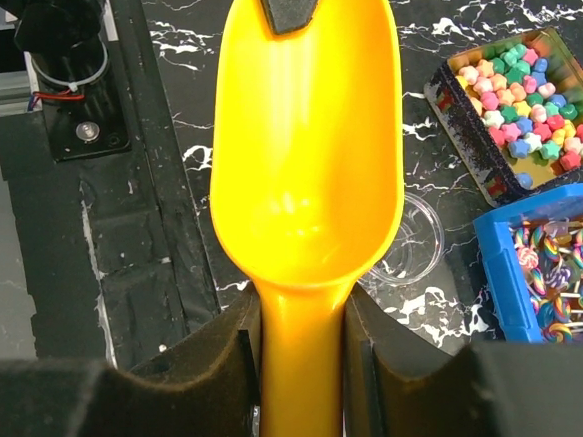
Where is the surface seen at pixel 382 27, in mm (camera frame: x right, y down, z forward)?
(30, -62, 141)

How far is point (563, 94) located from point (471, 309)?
0.31 meters

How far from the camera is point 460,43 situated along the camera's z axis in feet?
1.78

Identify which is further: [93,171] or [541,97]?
[541,97]

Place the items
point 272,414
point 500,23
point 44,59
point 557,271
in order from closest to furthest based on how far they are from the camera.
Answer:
point 272,414 < point 44,59 < point 557,271 < point 500,23

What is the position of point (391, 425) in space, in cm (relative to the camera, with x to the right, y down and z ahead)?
(1.5, 3.1, 6.3)

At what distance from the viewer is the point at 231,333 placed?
94 millimetres

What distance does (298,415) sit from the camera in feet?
0.36

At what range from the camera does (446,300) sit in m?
0.43

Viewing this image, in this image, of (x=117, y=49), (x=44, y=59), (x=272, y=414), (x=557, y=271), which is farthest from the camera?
(x=117, y=49)

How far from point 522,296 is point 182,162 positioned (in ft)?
1.13

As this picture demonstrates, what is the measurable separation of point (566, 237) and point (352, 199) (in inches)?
15.02

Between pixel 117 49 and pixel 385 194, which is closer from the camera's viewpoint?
pixel 385 194

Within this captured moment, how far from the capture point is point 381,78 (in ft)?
0.46

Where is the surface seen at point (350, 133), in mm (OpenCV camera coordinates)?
(20, -29, 146)

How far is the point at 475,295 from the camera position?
43.6cm

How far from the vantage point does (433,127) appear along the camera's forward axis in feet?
1.62

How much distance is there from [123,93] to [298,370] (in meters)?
0.41

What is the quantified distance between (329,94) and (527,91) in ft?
1.53

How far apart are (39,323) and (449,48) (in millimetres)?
532

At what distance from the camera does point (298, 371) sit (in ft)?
0.37

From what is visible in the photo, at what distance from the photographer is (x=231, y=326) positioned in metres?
0.10

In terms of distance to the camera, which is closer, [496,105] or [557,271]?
[557,271]
